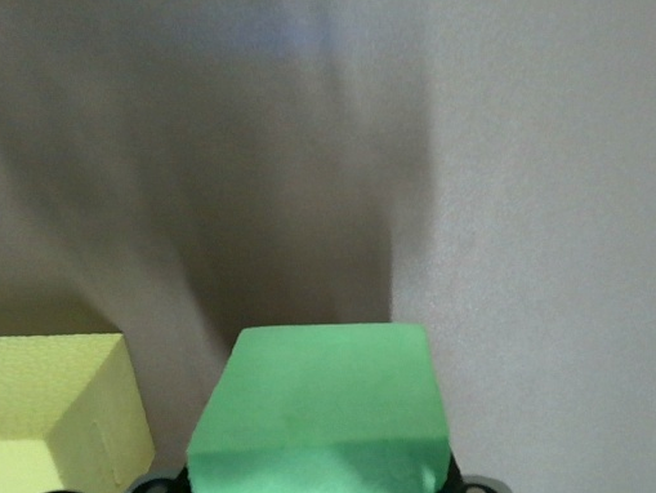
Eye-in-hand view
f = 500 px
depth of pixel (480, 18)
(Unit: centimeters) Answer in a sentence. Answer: I'd say 15.6 cm.
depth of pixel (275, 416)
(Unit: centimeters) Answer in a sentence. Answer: I'd say 11.9 cm.
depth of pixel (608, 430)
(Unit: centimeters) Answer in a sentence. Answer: I'd say 21.2 cm.
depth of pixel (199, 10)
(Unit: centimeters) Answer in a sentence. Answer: I'd say 15.9 cm.
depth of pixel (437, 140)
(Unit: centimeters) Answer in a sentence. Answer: I'd say 16.9 cm.
